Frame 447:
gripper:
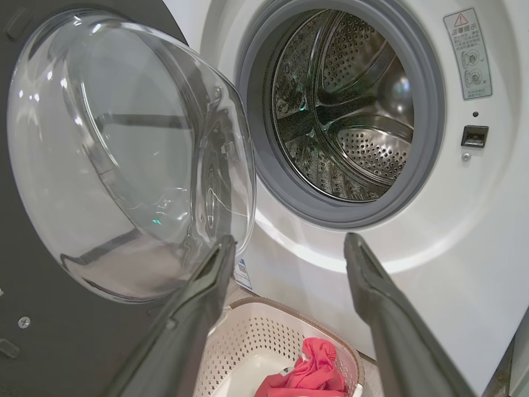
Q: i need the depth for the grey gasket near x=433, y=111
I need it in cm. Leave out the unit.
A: 28.0
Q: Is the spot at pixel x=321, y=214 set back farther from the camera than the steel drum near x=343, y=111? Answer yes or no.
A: no
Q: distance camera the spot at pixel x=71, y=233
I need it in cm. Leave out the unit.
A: 21.3
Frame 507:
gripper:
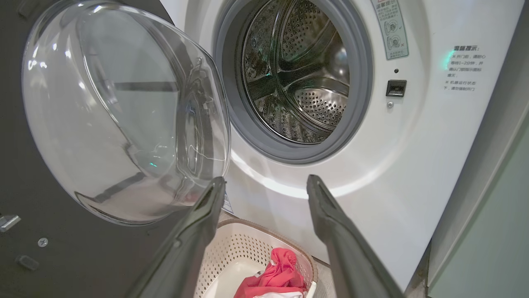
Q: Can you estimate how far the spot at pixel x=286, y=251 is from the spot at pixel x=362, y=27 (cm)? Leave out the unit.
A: 44.0
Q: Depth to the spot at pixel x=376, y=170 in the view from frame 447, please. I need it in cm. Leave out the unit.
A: 71.5
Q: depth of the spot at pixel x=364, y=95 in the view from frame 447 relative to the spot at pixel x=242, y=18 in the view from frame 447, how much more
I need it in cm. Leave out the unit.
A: 33.2
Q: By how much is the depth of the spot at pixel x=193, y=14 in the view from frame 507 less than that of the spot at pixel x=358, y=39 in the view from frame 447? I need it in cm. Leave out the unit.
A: 23.9
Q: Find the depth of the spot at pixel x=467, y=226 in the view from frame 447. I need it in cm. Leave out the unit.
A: 29.4
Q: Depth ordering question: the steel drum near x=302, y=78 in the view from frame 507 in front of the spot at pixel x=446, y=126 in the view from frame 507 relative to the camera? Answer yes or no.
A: no
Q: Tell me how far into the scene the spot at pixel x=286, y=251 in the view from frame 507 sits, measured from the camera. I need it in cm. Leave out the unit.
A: 44.8
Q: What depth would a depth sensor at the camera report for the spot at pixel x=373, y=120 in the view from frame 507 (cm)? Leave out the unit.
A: 31.1
